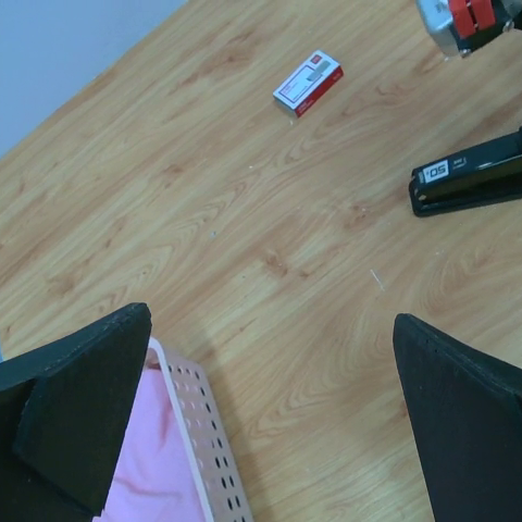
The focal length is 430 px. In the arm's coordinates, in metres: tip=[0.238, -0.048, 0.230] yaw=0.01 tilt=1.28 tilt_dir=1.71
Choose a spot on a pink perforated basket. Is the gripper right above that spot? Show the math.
Pink perforated basket: pixel (197, 419)
Going straight down, the gripper lands at: (372, 386)
Offset right in the image ≈ -0.125 m
Offset up in the image ≈ -0.029 m
Image right, in the arm's axes = (cos(yaw), sin(yaw)) = (cos(0.01), sin(0.01)) = (1.000, 0.010)
Image up, in the arm's axes = (-sin(yaw), cos(yaw)) = (-0.010, 1.000)
Move = offset right × image right + offset up × image up = -0.125 × (1.000, 0.010) + (-0.029) × (-0.010, 1.000) = (-0.125, -0.030) m
New position = tip + move = (0.238, -0.048) + (-0.125, -0.030) = (0.113, -0.078) m
Distance to move = √((-0.125)² + (-0.030)²) = 0.129 m
Lined up (within 0.02 m)? 0.129 ≥ 0.02, so no
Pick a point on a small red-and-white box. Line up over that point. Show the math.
Small red-and-white box: pixel (308, 83)
Going straight down, the gripper lands at: (372, 386)
Offset right in the image ≈ -0.044 m
Offset up in the image ≈ 0.306 m
Image right, in the arm's axes = (cos(yaw), sin(yaw)) = (cos(0.01), sin(0.01)) = (1.000, 0.010)
Image up, in the arm's axes = (-sin(yaw), cos(yaw)) = (-0.010, 1.000)
Move = offset right × image right + offset up × image up = -0.044 × (1.000, 0.010) + 0.306 × (-0.010, 1.000) = (-0.047, 0.306) m
New position = tip + move = (0.238, -0.048) + (-0.047, 0.306) = (0.191, 0.258) m
Distance to move = √((-0.047)² + 0.306²) = 0.310 m
Lined up before moving (within 0.02 m)? 0.310 ≥ 0.02, so no
